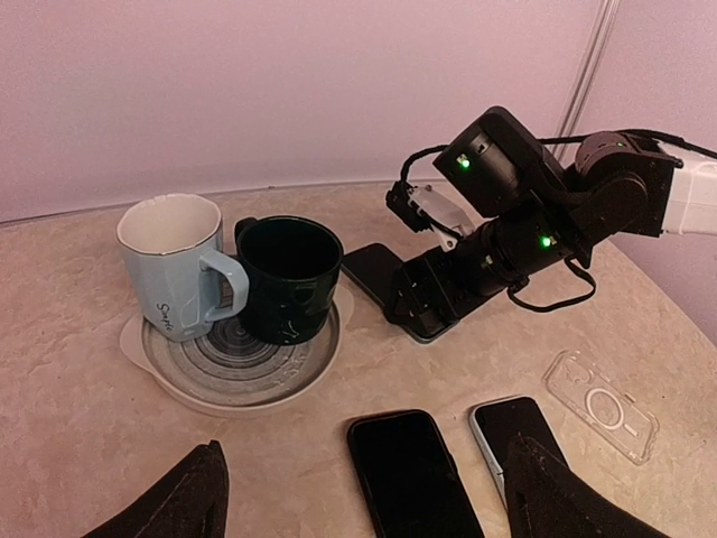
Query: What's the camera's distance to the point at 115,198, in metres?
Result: ~0.501 metres
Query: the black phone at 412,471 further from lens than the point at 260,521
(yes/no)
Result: yes
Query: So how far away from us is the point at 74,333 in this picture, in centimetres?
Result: ~31.4 centimetres
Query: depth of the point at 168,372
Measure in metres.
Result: ~0.299 metres
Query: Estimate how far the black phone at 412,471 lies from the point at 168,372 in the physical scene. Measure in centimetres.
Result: ~21.4 centimetres
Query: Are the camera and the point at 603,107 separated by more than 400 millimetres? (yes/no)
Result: yes
